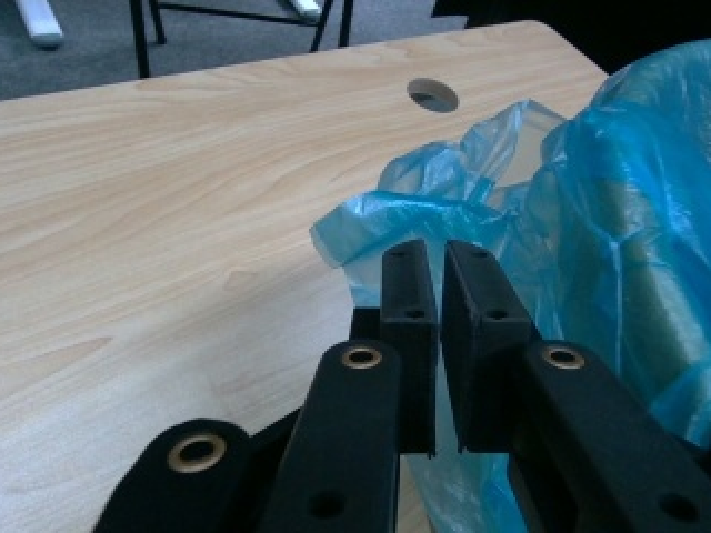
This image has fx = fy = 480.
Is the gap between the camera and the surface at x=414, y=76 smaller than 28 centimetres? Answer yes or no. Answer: no
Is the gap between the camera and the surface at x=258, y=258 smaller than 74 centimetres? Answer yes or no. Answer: yes
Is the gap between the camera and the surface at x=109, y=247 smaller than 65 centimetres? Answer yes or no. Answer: yes
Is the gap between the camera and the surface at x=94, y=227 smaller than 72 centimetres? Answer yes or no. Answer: yes
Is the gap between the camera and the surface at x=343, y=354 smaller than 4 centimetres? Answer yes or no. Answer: no
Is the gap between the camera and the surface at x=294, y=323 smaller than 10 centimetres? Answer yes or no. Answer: no
